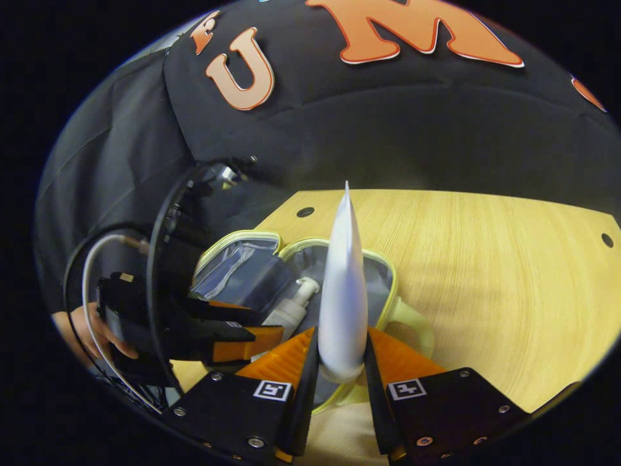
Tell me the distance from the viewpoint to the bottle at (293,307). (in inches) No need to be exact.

~11 inches

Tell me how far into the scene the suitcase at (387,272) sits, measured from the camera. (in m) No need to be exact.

~0.27 metres

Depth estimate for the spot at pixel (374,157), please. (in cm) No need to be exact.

~47 centimetres

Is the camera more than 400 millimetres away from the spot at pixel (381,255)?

no

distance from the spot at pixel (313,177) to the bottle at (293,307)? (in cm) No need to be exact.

~47 centimetres

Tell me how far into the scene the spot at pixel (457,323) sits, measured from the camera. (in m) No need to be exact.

~0.21 metres

